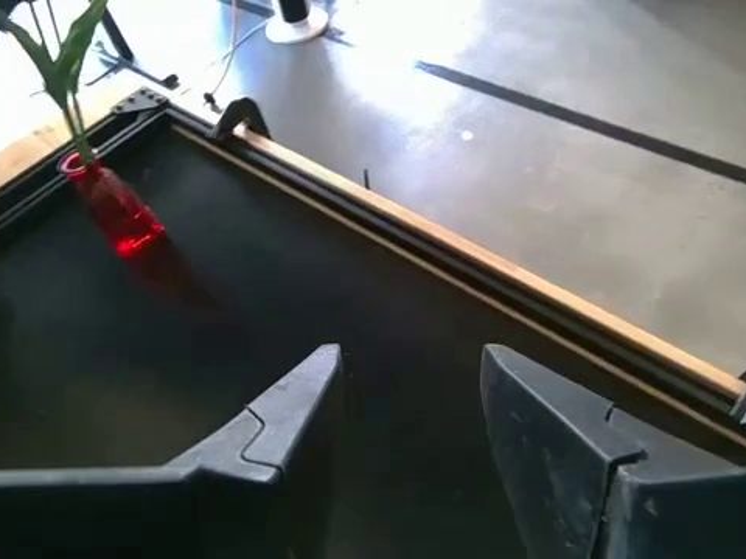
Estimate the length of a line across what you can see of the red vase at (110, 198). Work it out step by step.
Actual size: about 4.6 cm
Endpoints: (91, 213), (128, 185)
Size in the image = sqrt((128 - 91)^2 + (213 - 185)^2) = 46 px
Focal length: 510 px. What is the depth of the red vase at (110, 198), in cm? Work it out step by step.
Distance from the camera = focal length * actual size / size in the image = 510 * 4.6 / 46 = 51.0 cm
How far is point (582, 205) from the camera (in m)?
1.625
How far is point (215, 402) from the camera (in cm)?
43.7
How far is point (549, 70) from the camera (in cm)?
206.3
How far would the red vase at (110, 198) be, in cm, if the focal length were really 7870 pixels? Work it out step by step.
Distance from the camera = focal length * actual size / size in the image = 7870 * 4.6 / 46 = 787.0 cm
